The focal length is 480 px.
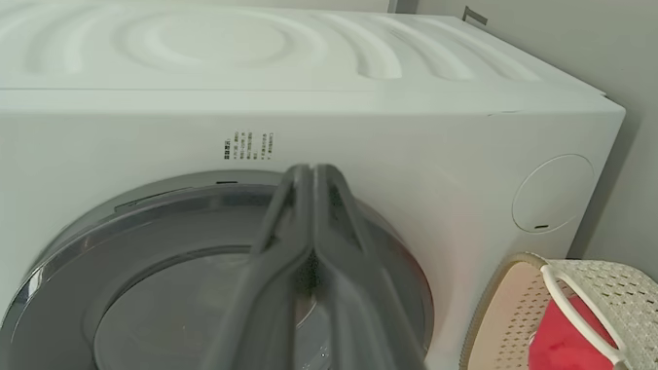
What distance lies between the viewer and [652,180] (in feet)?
1.680

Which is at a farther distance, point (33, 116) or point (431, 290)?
point (431, 290)

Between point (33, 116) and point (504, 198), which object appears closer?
point (33, 116)

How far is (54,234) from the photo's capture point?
0.393 metres

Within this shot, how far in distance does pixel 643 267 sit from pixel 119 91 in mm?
545

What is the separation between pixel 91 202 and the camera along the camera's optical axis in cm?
38.6

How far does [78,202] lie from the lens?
1.255ft

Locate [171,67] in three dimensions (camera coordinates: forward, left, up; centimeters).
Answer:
(41.6, 14.2, 10.6)

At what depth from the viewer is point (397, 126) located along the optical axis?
424 mm

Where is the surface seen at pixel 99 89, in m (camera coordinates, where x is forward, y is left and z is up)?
(0.367, 0.184, 0.077)

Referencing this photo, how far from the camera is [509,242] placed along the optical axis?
0.538 meters

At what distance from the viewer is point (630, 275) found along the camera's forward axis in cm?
47.1

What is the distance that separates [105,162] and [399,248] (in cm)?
27.2

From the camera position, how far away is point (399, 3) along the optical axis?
37.18 inches

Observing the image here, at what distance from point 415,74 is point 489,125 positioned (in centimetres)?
8.8

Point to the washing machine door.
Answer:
[82, 302]

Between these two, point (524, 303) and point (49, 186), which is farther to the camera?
point (524, 303)

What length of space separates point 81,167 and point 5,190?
64 mm
